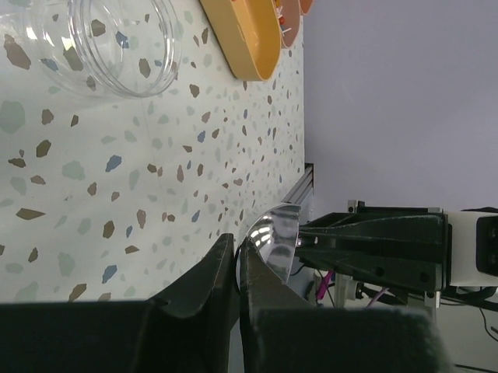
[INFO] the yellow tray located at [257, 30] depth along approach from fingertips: 40 cm.
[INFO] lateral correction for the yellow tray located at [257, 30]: Right.
